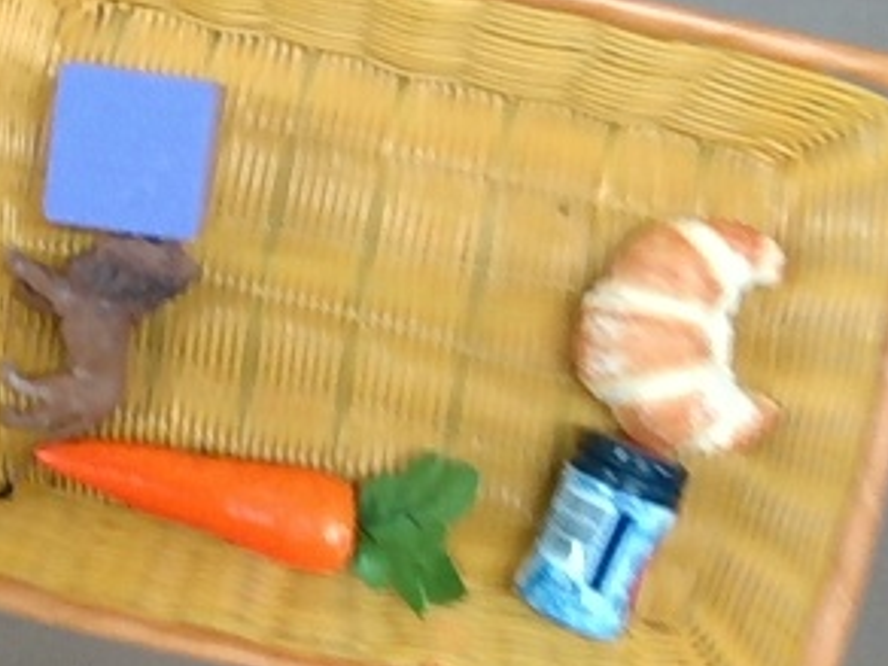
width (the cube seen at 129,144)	2.5 in.
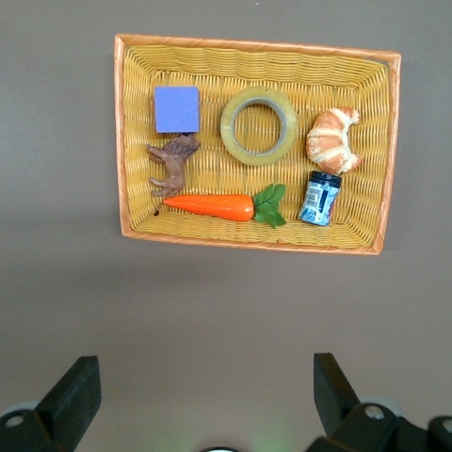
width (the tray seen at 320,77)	15.4 in.
